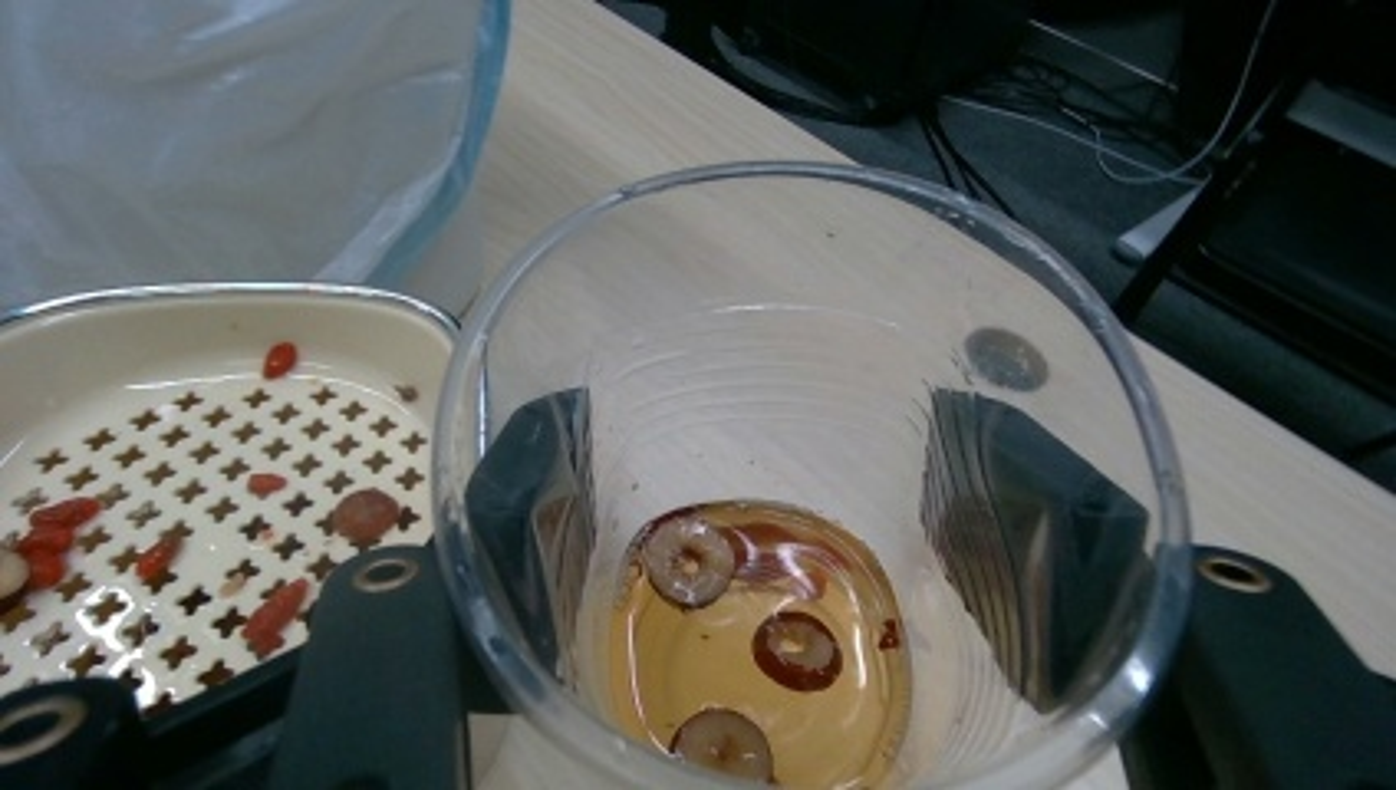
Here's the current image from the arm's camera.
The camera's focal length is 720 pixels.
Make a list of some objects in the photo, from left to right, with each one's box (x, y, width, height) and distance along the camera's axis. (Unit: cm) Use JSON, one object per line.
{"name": "cream perforated tray", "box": [0, 286, 454, 425], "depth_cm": 20.0}
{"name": "clear plastic bag", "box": [0, 0, 507, 309], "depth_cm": 19.2}
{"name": "red goji berry", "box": [16, 527, 60, 29], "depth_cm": 17.1}
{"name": "red goji berry", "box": [26, 553, 40, 36], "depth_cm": 16.8}
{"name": "red goji berry", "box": [30, 497, 72, 33], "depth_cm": 17.8}
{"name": "red goji berry", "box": [135, 533, 49, 50], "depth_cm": 17.2}
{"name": "red goji berry", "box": [244, 579, 65, 79], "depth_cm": 16.6}
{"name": "red goji berry", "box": [247, 474, 39, 23], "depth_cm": 19.0}
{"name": "red goji berry", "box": [263, 342, 37, 37], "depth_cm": 21.3}
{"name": "brown dried fruit slice", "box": [329, 487, 73, 56], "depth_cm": 18.8}

